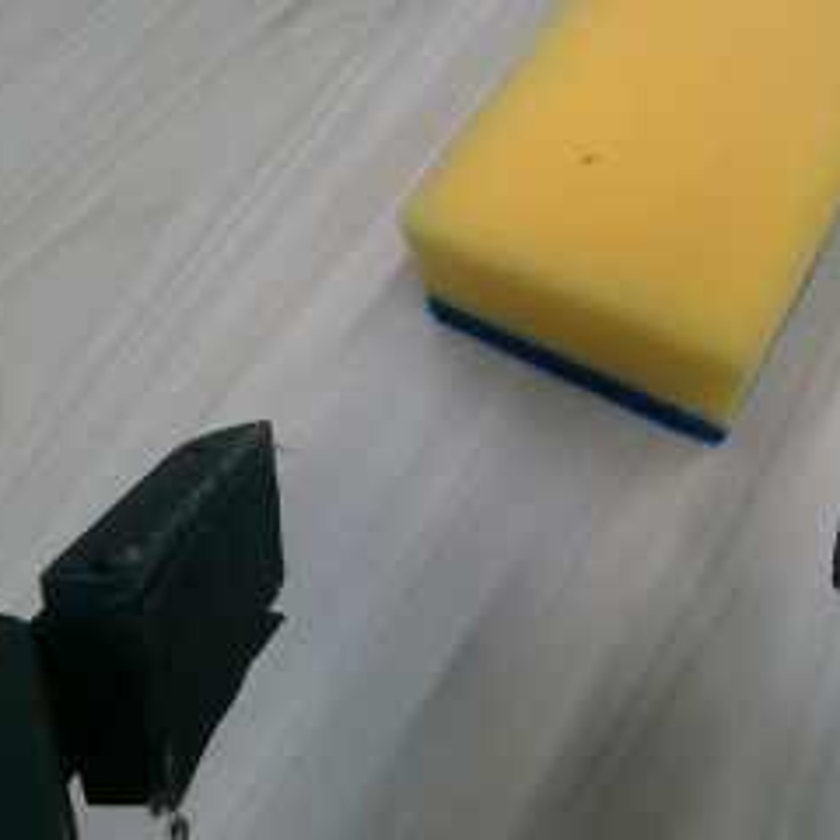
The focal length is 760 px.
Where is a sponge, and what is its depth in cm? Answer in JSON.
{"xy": [663, 187], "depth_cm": 13.6}
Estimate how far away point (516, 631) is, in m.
0.14
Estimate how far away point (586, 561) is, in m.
0.14
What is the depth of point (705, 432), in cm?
14.8
